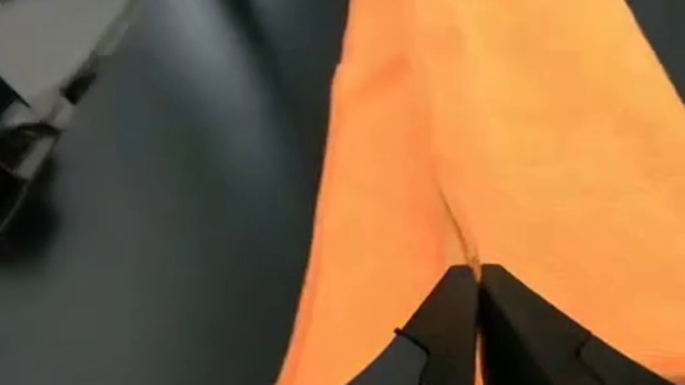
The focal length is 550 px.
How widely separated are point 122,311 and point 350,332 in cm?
12.2

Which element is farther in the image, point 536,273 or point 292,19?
point 292,19

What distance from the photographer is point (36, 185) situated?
379 millimetres

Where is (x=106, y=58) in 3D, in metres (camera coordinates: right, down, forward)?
(-0.190, -0.110, 0.476)

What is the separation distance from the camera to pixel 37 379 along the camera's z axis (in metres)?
0.262

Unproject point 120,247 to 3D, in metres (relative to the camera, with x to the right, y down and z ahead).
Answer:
(-0.114, 0.029, 0.303)

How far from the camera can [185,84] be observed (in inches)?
15.67

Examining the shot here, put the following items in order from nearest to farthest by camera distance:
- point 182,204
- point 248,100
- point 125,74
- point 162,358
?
point 162,358, point 182,204, point 248,100, point 125,74

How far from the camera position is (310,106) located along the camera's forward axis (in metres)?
0.324

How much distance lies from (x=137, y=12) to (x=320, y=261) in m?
0.385

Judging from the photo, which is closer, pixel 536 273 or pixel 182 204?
pixel 536 273

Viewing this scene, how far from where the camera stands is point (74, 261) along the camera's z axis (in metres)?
0.310

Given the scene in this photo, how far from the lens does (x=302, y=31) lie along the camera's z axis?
389 mm

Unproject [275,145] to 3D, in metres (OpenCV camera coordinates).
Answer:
(-0.036, -0.026, 0.312)

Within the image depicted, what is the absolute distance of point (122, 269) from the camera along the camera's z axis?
291 millimetres

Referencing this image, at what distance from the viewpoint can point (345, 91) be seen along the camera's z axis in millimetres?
315

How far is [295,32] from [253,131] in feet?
0.331

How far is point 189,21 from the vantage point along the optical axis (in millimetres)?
470

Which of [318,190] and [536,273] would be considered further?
[318,190]

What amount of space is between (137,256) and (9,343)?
0.228ft

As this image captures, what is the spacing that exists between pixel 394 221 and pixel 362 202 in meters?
0.022

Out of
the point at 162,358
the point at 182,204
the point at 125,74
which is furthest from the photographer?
the point at 125,74

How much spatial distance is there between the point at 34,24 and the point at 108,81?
10.020 ft
